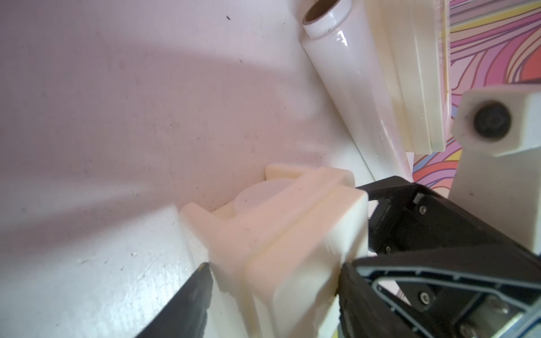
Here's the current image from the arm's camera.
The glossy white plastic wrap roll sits 16.6 cm from the gripper's fingertips.
